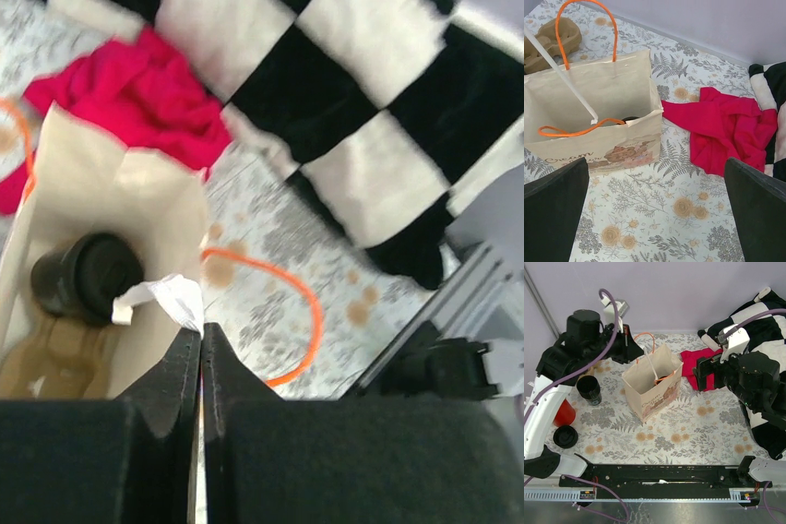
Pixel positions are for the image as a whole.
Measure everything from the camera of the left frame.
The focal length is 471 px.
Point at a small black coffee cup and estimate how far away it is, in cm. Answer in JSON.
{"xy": [85, 274], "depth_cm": 42.5}
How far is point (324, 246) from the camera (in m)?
0.70
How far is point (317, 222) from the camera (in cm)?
70.4
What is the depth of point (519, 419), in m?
0.73
